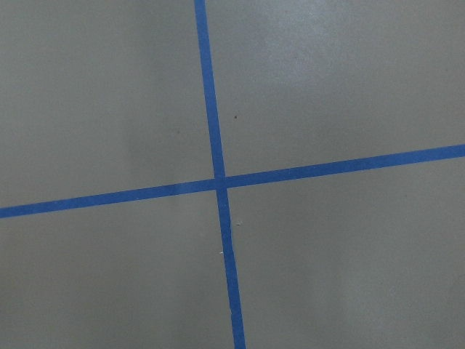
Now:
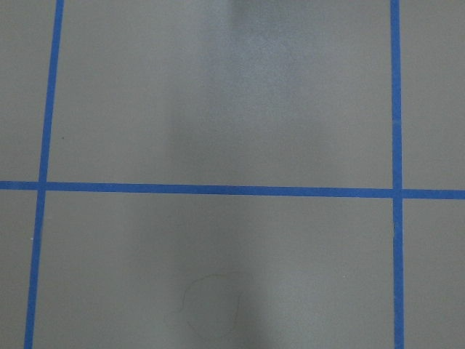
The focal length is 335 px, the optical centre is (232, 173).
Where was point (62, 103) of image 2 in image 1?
[225, 74]
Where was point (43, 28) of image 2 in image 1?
out of view
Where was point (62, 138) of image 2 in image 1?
[235, 119]
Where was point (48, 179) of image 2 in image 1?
[226, 174]
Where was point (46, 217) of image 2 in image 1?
[235, 222]
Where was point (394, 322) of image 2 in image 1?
out of view
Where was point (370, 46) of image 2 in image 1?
out of view
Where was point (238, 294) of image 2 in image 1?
out of view
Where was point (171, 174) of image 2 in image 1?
[394, 139]
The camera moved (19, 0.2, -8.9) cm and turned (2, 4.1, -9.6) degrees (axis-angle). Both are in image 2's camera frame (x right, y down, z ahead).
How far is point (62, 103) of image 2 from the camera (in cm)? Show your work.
Same point in image 1: (225, 74)
Lens distortion: small
Without the rotation = (225, 74) rotated by (-2, -4.1, 9.6) degrees = (217, 85)
Parallax in x = 217 - 62 = 155 px
Pixels from centre = 217 - 232 = -15 px
Depth = (focal length × move right - pixels from centre × move ahead) / parallax = (335 × 19 - (-15) × (-8.9)) / 155 = (6365 - 133.5) / 155 = 6231.5 / 155 = 40.2 cm
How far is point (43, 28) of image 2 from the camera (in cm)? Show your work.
Same point in image 1: out of view, so can't triangulate
Depth ≈ 41.2 cm
